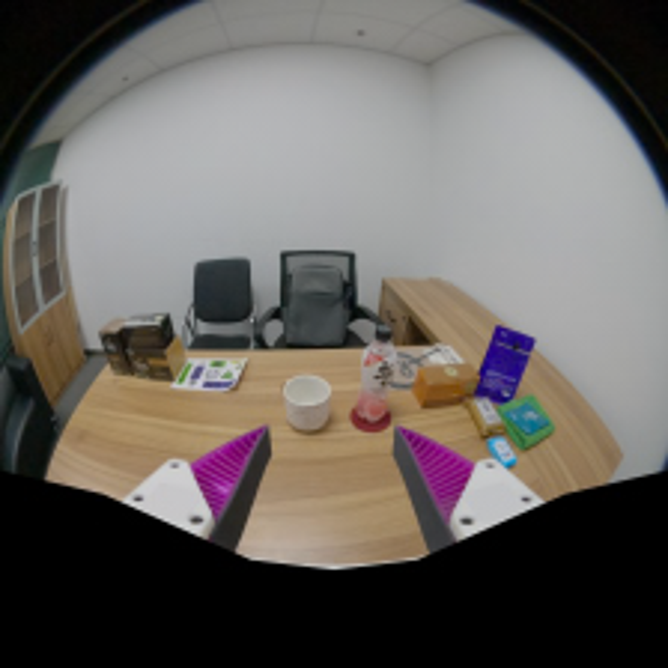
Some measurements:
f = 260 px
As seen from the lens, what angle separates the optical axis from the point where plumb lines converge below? approx. 61 deg
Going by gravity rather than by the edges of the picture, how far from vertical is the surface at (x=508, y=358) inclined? approx. 10 deg
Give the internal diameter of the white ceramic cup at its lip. approx. 8.1 centimetres
